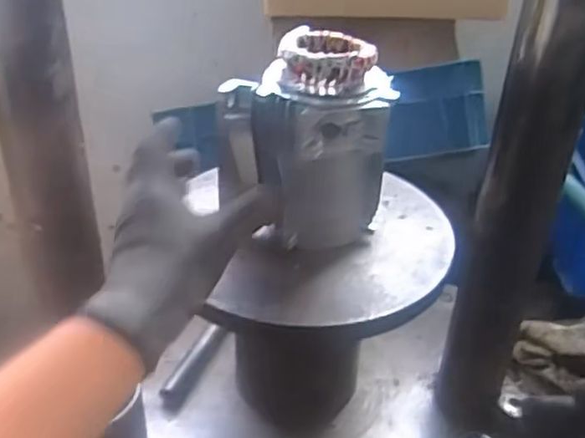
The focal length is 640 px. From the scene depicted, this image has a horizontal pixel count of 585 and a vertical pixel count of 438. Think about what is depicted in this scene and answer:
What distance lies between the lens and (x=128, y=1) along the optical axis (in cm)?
90.3

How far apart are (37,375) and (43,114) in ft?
0.700

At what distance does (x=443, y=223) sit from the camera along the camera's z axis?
0.583 meters

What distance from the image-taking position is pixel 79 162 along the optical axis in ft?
1.707

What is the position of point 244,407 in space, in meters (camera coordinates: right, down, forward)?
(-0.048, 0.191, 0.651)

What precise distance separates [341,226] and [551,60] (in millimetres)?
206

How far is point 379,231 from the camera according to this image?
1.869 feet

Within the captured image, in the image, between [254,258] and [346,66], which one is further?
[254,258]

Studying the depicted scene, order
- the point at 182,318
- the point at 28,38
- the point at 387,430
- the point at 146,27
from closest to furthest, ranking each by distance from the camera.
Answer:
the point at 182,318 < the point at 28,38 < the point at 387,430 < the point at 146,27

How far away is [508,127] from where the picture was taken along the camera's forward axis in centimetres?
50.4

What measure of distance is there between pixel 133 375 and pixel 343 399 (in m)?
0.319

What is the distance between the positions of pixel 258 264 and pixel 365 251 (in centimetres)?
9.6

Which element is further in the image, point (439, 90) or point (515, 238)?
point (439, 90)

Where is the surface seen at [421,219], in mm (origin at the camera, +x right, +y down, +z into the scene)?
(117, 0, 585)

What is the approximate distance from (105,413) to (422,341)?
438 millimetres

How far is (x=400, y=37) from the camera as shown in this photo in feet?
2.824

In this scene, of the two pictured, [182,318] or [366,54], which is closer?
[182,318]

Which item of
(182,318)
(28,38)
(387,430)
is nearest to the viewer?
(182,318)

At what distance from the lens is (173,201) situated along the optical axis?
41.9 centimetres

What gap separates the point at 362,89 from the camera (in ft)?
1.632

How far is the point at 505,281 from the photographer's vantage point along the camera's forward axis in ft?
1.831

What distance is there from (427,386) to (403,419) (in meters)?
0.053

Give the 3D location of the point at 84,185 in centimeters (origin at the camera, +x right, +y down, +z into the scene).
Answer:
(-17.2, -2.8, 53.2)
